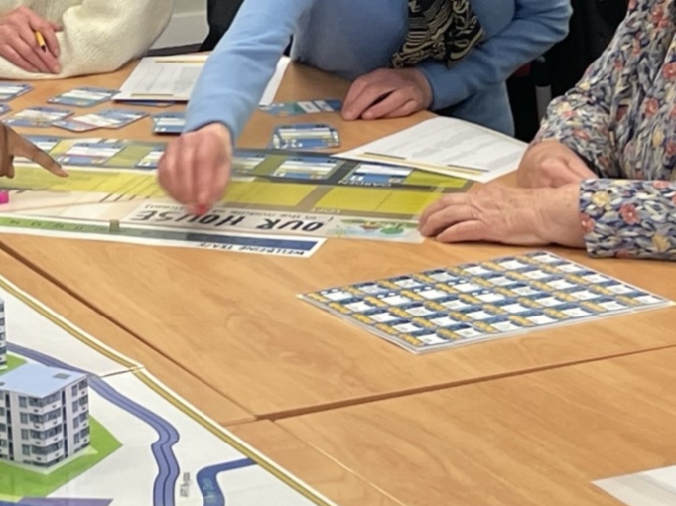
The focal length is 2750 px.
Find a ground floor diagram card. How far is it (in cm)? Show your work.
Location: (481, 302)
Edge pixels: (302, 298), (664, 298)
Span in the image = 664 - 302 = 362 px
Physical span ≈ 31.8 cm
Distance from the camera = focal length · physical span / span in the image = 2750 · 31.8 / 362 = 241.6 cm
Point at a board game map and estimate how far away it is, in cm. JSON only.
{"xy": [119, 186], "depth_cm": 279.8}
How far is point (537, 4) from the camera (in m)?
3.306
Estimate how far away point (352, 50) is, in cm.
323.6
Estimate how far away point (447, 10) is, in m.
3.241
